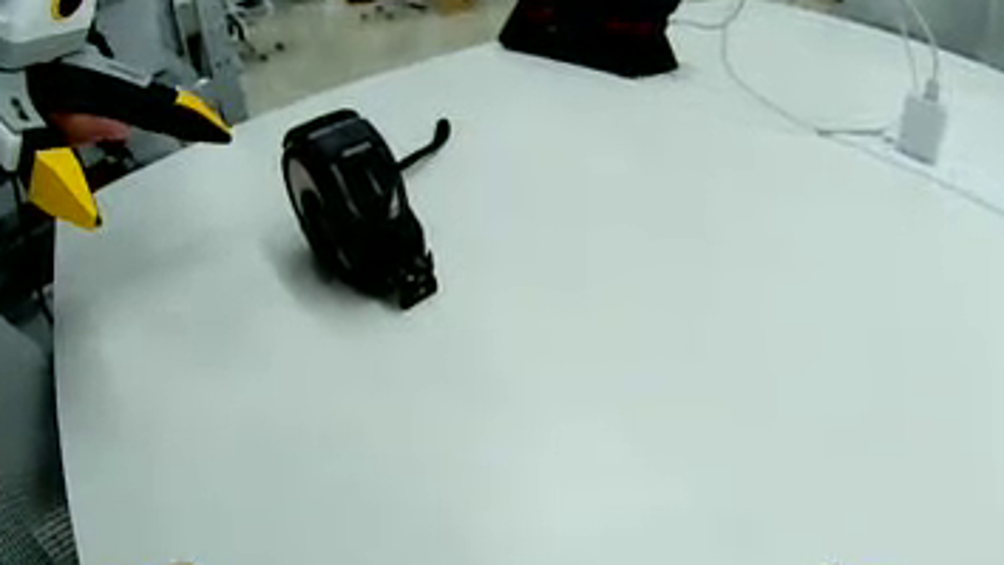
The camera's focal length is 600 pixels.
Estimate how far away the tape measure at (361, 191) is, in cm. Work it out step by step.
Actual size ≈ 8.6 cm
Edge pixels: (352, 286), (368, 122)
Size in pixels = sqrt((368 - 352)^2 + (286 - 122)^2) = 165 px
Depth = focal length * actual size / size in pixels = 600 * 8.6 / 165 = 31.3 cm
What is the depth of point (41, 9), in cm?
22.8
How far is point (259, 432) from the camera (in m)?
0.234
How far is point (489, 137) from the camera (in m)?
0.455
